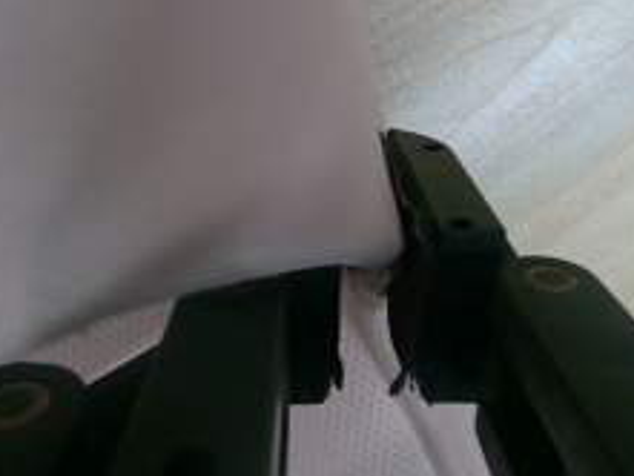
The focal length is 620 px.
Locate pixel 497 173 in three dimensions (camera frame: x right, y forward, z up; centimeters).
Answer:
(4.1, 14.3, 1.5)

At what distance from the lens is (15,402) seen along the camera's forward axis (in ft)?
0.203

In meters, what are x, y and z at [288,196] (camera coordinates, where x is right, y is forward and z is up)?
(-0.004, 0.090, 0.006)

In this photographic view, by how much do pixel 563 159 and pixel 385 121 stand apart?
0.141 ft

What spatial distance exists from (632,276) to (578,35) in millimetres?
60

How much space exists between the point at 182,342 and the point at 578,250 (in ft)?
0.367

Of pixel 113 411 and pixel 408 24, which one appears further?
pixel 408 24

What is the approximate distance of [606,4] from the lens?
5.25 inches

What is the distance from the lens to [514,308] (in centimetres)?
7.4

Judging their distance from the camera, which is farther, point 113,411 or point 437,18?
point 437,18

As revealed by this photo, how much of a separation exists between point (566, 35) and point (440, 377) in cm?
8.8

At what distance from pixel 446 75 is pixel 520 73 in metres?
0.017

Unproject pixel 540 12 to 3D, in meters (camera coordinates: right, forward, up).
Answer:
(0.049, 0.133, 0.049)

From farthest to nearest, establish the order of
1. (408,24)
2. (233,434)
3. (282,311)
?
(408,24) > (282,311) > (233,434)

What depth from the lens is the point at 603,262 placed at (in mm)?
152

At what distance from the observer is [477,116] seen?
5.45 inches

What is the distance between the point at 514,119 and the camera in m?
0.139

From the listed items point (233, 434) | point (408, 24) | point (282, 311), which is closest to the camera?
point (233, 434)

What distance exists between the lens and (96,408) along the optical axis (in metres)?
0.066

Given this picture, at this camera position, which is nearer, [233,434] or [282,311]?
[233,434]

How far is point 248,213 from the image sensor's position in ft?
0.293

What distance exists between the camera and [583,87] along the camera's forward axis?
13.8cm
